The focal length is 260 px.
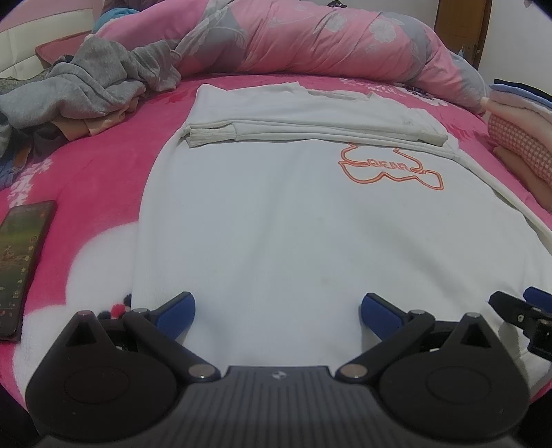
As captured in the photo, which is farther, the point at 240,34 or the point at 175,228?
the point at 240,34

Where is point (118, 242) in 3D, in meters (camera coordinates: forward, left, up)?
(0.173, 0.124, -0.004)

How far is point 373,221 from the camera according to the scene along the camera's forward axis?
0.667 ft

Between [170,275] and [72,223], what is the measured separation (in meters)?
0.13

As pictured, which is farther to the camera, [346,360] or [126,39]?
[126,39]

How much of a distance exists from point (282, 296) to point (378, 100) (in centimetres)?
49.5

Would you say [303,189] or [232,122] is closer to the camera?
[303,189]

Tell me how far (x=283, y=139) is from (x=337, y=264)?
0.640 feet

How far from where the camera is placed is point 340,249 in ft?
0.59

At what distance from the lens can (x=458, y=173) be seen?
0.992ft

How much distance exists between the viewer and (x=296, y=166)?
0.26m

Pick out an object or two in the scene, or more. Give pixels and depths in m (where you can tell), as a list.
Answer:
- rolled pink-and-grey quilt (328, 37): 0.515 m
- white sweatshirt (293, 220): 0.199 m
- phone (20, 265)

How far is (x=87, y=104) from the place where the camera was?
283mm

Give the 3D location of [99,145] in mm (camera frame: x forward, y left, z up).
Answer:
(288, 257, 130)

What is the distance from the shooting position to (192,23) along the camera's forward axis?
0.43 meters

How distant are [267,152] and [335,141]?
0.10 m

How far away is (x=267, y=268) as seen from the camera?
0.544 feet

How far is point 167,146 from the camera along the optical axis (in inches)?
10.06
